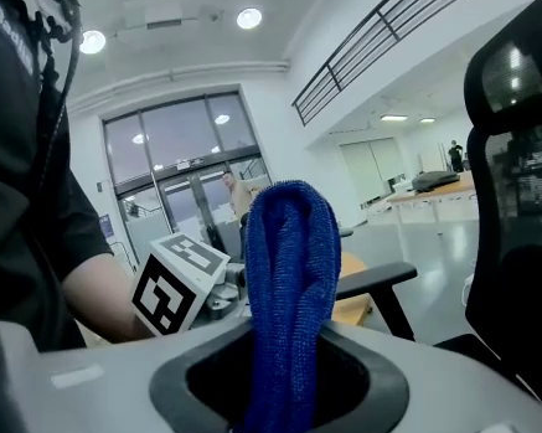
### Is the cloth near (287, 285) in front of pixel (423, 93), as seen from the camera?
Yes

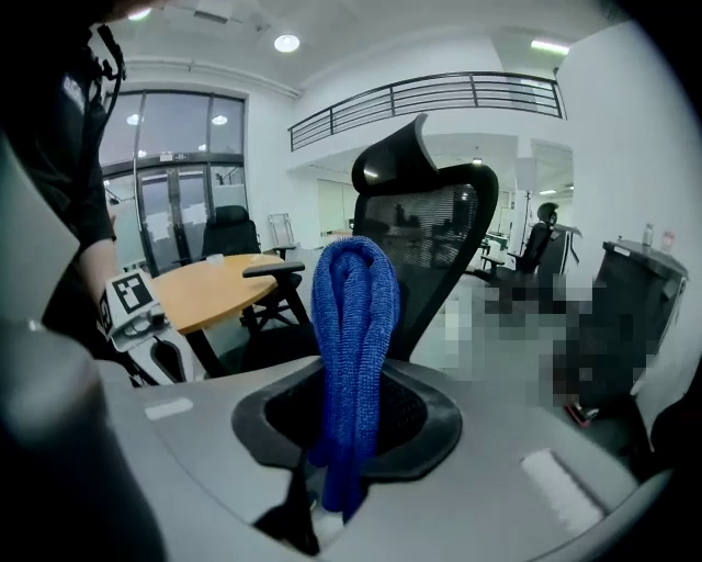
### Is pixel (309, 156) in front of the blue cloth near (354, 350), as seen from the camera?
No

